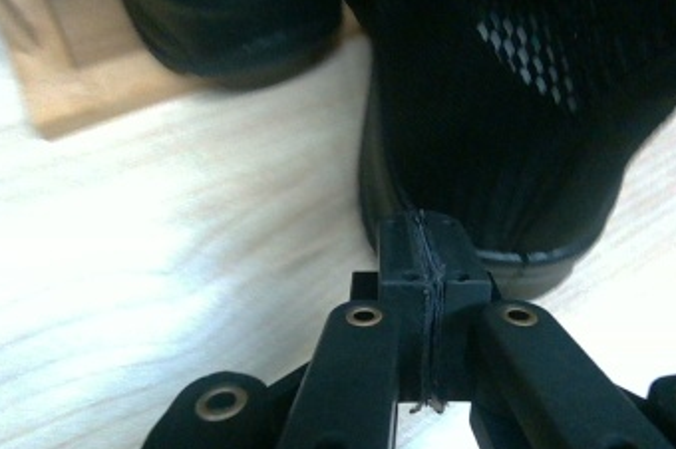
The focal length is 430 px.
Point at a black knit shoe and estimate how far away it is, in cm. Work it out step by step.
Location: (239, 40)
Endpoints: (144, 40), (333, 40)
Span in pixels = 333 − 144 = 189 px
Actual span ≈ 7.4 cm
Depth = focal length × actual span / span in pixels = 430 × 7.4 / 189 = 16.8 cm
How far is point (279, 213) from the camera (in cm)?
16.8
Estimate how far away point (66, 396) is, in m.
0.135
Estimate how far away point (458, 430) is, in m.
0.143
